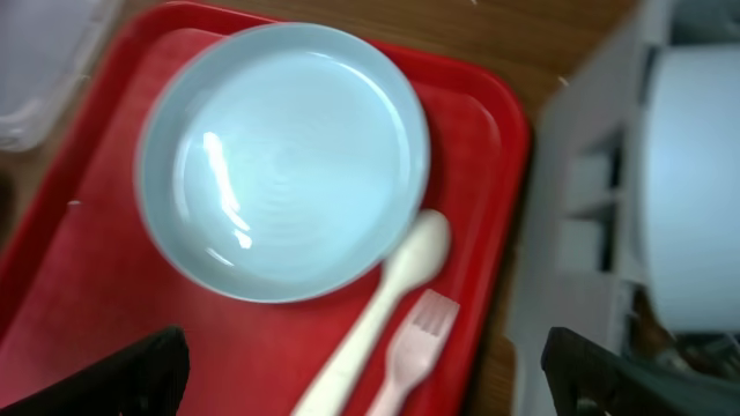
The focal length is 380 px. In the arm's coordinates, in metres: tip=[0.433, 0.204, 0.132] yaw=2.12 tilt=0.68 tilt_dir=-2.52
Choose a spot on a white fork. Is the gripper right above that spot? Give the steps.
White fork: pixel (420, 339)
Going straight down, the gripper lands at: (380, 321)
Error right in the picture ≈ 0.023 m
Error up in the picture ≈ -0.009 m
Picture right, in the arm's axes = (cos(yaw), sin(yaw)) = (cos(2.12), sin(2.12)) = (-0.522, 0.853)
Picture up, in the arm's axes = (-sin(yaw), cos(yaw)) = (-0.853, -0.522)
Move = error right × picture right + error up × picture up = 0.023 × (-0.522, 0.853) + (-0.009) × (-0.853, -0.522) = (-0.004, 0.024) m
Target = tip + move = (0.433, 0.204) + (-0.004, 0.024) = (0.429, 0.228) m
Length of the move = √((-0.004)² + 0.024²) = 0.024 m
Lined up (within 0.02 m)? 0.024 ≥ 0.02, so no
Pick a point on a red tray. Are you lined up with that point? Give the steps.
Red tray: pixel (94, 290)
Going straight down, the gripper lands at: (380, 321)
Error right in the picture ≈ -0.189 m
Error up in the picture ≈ 0.016 m
Picture right, in the arm's axes = (cos(yaw), sin(yaw)) = (cos(2.12), sin(2.12)) = (-0.522, 0.853)
Picture up, in the arm's axes = (-sin(yaw), cos(yaw)) = (-0.853, -0.522)
Move = error right × picture right + error up × picture up = -0.189 × (-0.522, 0.853) + 0.016 × (-0.853, -0.522) = (0.085, -0.170) m
Target = tip + move = (0.433, 0.204) + (0.085, -0.170) = (0.518, 0.034) m
Length of the move = √(0.085² + (-0.170)²) = 0.190 m
Lined up (within 0.02 m)? 0.190 ≥ 0.02, so no
